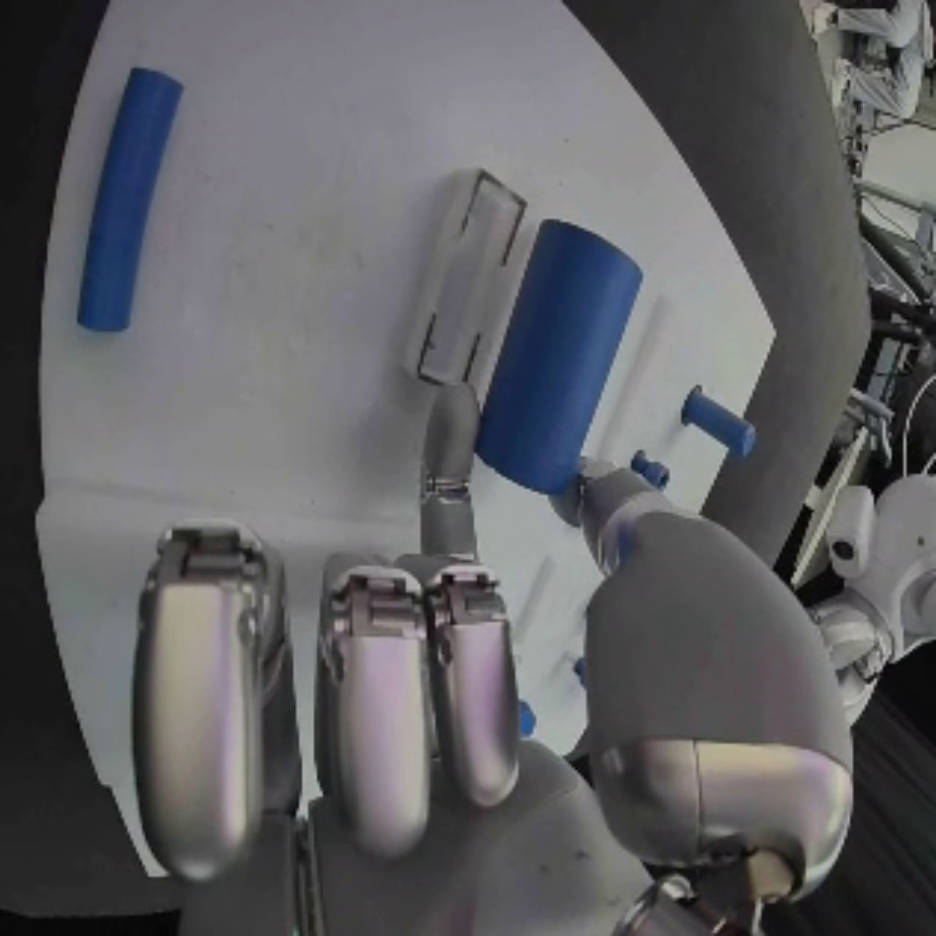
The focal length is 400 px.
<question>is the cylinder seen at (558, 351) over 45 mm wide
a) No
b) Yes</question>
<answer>a)</answer>
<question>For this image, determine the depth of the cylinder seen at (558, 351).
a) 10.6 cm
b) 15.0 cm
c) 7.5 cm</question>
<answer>a)</answer>
